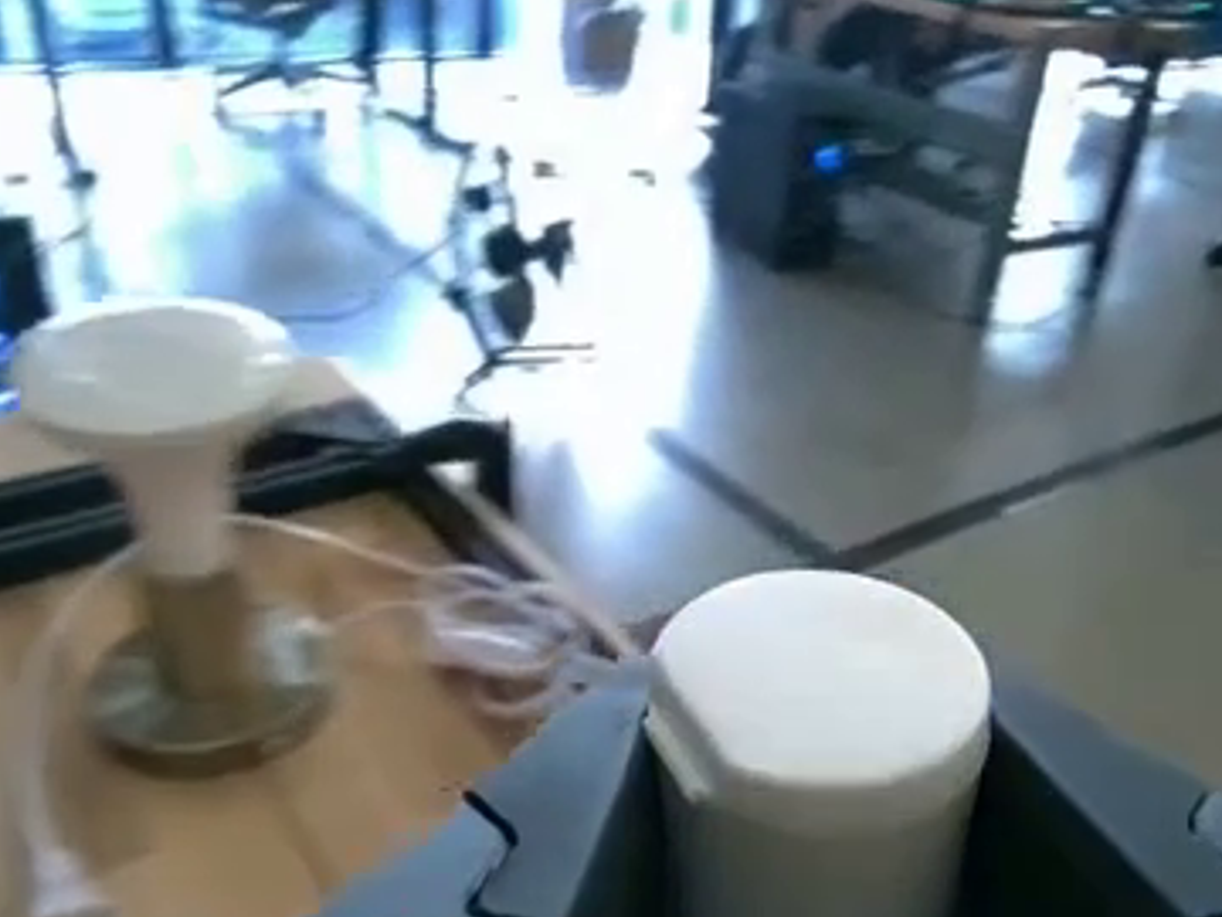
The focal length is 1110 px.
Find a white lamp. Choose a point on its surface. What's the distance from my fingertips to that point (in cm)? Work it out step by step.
Where the fingertips would meet: pixel (827, 710), depth: about 10.9 cm
White lamp: pixel (151, 378), depth: about 38.0 cm
Forward = object depth - fingertip depth = 38.0 - 10.9 = 27.1 cm
Right of the fingertips: about -20.7 cm
Down from the fingertips: about -6.8 cm
Distance = sqrt(forward^2 + right^2 + down^2) = sqrt(27.1^2 + (-20.7)^2 + (-6.8)^2) = 34.8 cm
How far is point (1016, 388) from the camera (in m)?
2.958
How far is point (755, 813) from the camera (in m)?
0.077
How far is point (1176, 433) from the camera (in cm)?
281.7
